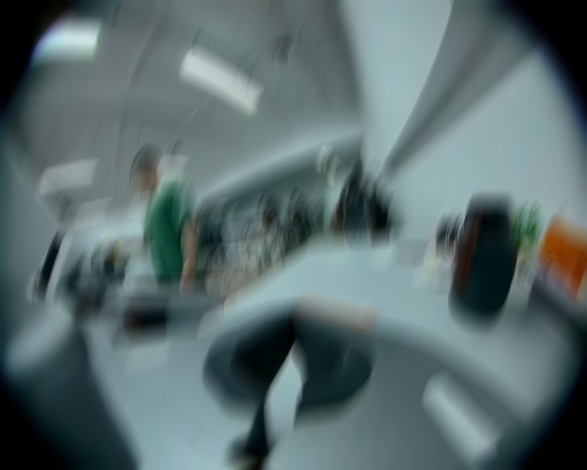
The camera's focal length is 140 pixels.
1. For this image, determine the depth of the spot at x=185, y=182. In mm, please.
4047 millimeters
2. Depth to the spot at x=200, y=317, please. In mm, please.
96 millimeters
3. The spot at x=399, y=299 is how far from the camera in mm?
267 millimeters
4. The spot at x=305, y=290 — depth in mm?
428 millimeters
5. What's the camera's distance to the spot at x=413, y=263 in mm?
390 millimeters
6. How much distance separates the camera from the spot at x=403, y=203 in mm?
1455 millimeters
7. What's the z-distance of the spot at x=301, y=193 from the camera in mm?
4854 millimeters
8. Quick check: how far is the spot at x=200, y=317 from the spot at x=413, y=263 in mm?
582 millimeters
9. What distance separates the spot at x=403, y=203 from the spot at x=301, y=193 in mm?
3749 millimeters
